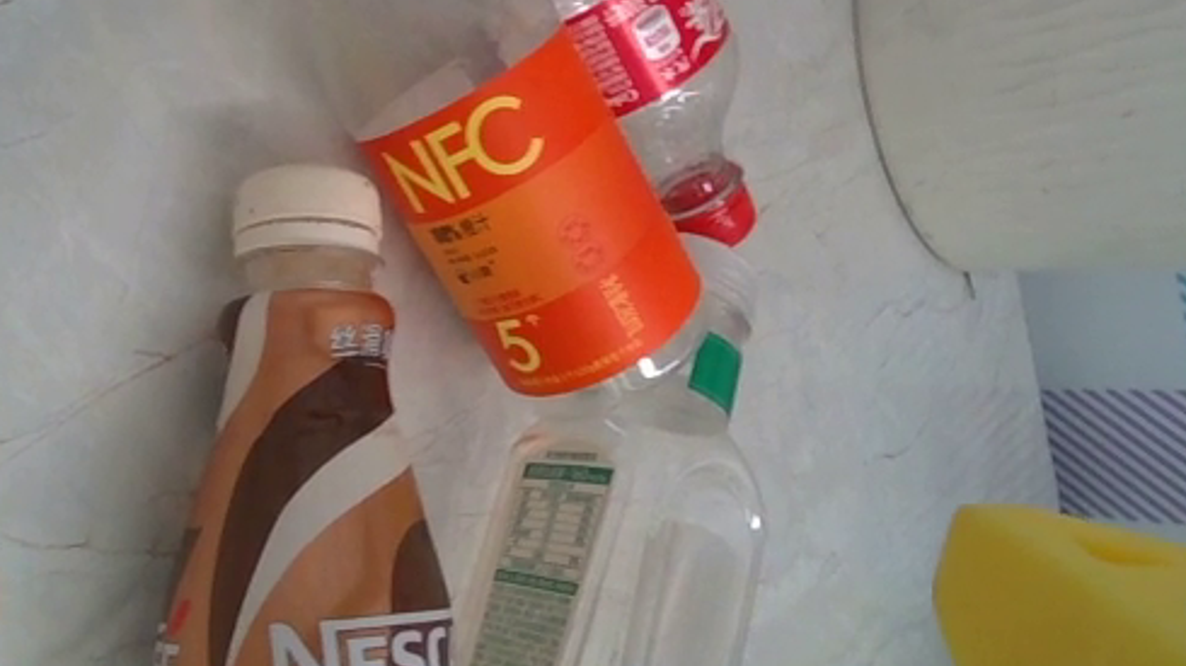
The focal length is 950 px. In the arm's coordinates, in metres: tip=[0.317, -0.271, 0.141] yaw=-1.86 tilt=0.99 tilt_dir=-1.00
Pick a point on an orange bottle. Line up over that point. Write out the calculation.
Orange bottle: pixel (303, 647)
Going straight down, the gripper lands at: (3, 496)
Offset right in the image ≈ 0.033 m
Offset up in the image ≈ -0.024 m
Image right, in the arm's axes = (cos(yaw), sin(yaw)) = (cos(-1.86), sin(-1.86)) = (-0.285, -0.958)
Image up, in the arm's axes = (-sin(yaw), cos(yaw)) = (0.958, -0.285)
Move = offset right × image right + offset up × image up = 0.033 × (-0.285, -0.958) + (-0.024) × (0.958, -0.285) = (-0.032, -0.025) m
Goal = tip + move = (0.317, -0.271) + (-0.032, -0.025) = (0.285, -0.296) m
Length of the move = √((-0.032)² + (-0.025)²) = 0.041 m
Lined up before moving (within 0.02 m)? 0.041 ≥ 0.02, so no
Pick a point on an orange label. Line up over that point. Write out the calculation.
Orange label: pixel (519, 187)
Going straight down, the gripper lands at: (3, 496)
Offset right in the image ≈ 0.084 m
Offset up in the image ≈ 0.062 m
Image right, in the arm's axes = (cos(yaw), sin(yaw)) = (cos(-1.86), sin(-1.86)) = (-0.285, -0.958)
Image up, in the arm's axes = (-sin(yaw), cos(yaw)) = (0.958, -0.285)
Move = offset right × image right + offset up × image up = 0.084 × (-0.285, -0.958) + 0.062 × (0.958, -0.285) = (0.035, -0.098) m
Goal = tip + move = (0.317, -0.271) + (0.035, -0.098) = (0.352, -0.369) m
Length of the move = √(0.035² + (-0.098)²) = 0.104 m
Lined up before moving (within 0.02 m)? 0.104 ≥ 0.02, so no
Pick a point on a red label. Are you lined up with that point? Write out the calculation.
Red label: pixel (657, 30)
Going straight down, the gripper lands at: (3, 496)
Offset right in the image ≈ 0.129 m
Offset up in the image ≈ 0.110 m
Image right, in the arm's axes = (cos(yaw), sin(yaw)) = (cos(-1.86), sin(-1.86)) = (-0.285, -0.958)
Image up, in the arm's axes = (-sin(yaw), cos(yaw)) = (0.958, -0.285)
Move = offset right × image right + offset up × image up = 0.129 × (-0.285, -0.958) + 0.110 × (0.958, -0.285) = (0.069, -0.155) m
Goal = tip + move = (0.317, -0.271) + (0.069, -0.155) = (0.386, -0.426) m
Length of the move = √(0.069² + (-0.155)²) = 0.170 m
Lined up (within 0.02 m)? 0.170 ≥ 0.02, so no
